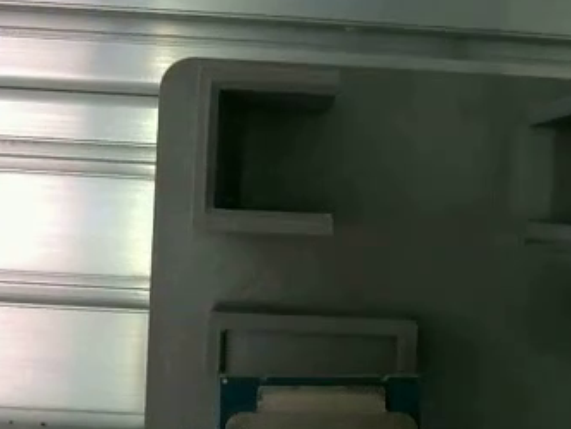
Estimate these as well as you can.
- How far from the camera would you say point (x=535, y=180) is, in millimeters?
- Approx. 198 mm
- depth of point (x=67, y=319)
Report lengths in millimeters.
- Approx. 200 mm
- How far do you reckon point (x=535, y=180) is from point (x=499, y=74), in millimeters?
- Approx. 32 mm
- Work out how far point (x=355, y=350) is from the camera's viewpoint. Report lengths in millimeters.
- Approx. 187 mm
